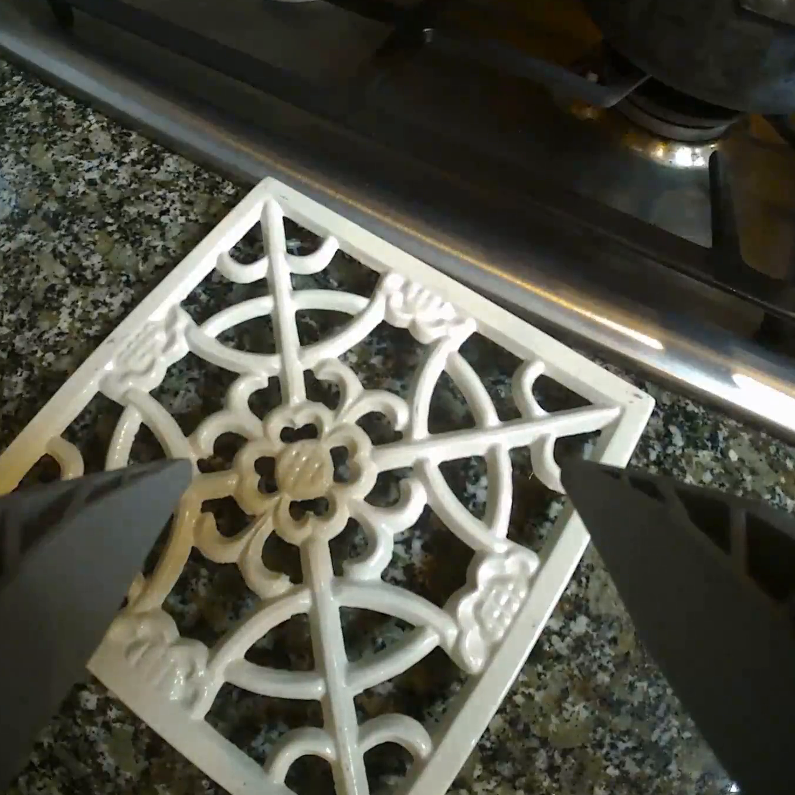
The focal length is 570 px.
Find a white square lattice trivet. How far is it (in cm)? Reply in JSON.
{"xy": [305, 466], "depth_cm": 17.9}
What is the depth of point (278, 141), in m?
0.256
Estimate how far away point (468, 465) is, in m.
0.190
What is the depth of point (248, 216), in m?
0.223
